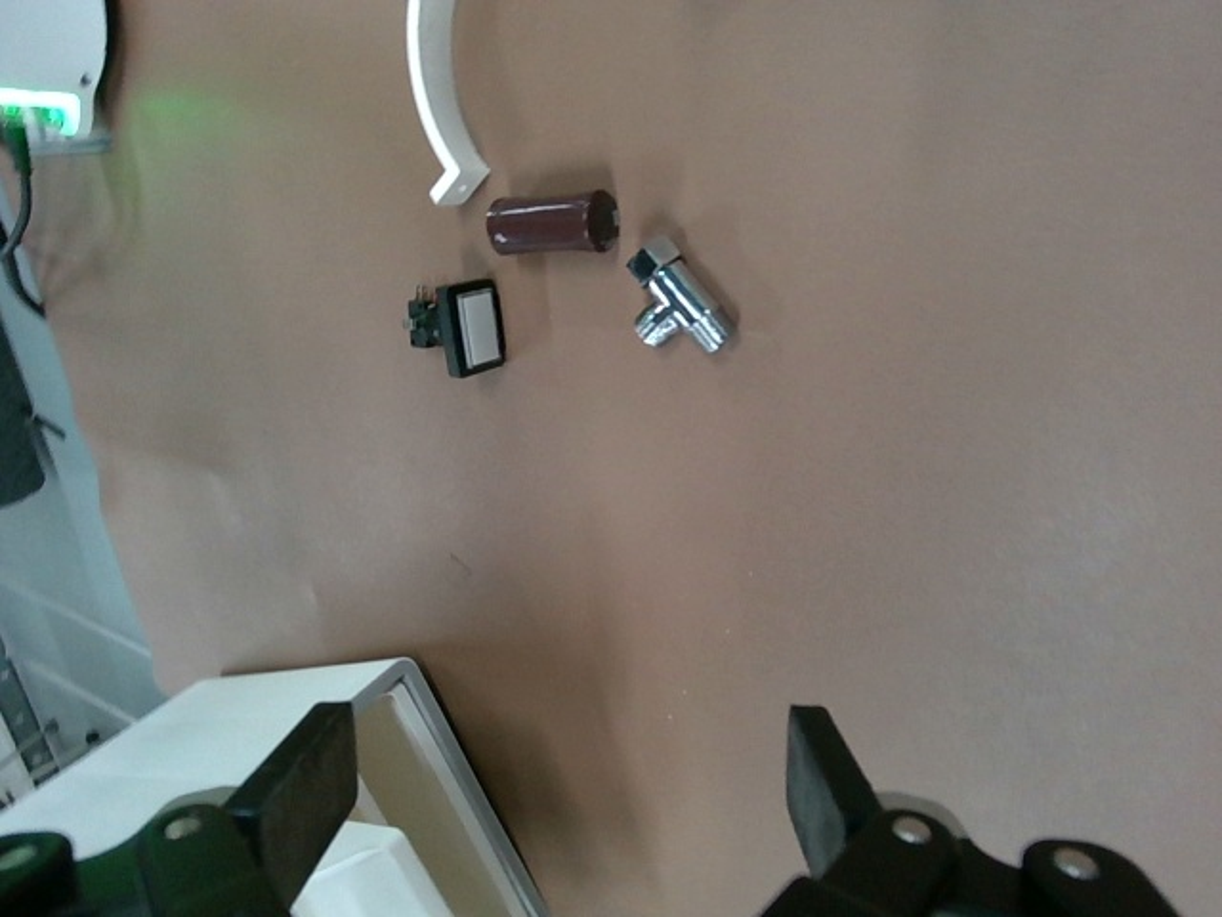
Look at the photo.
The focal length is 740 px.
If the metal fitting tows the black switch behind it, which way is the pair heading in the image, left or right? right
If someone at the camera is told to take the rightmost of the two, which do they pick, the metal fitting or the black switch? the metal fitting
